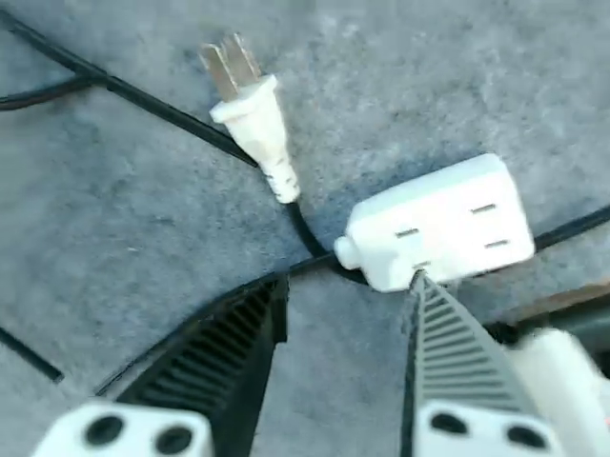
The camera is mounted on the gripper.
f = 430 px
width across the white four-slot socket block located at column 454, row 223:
0.04 m.
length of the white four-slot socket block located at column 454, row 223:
0.06 m.
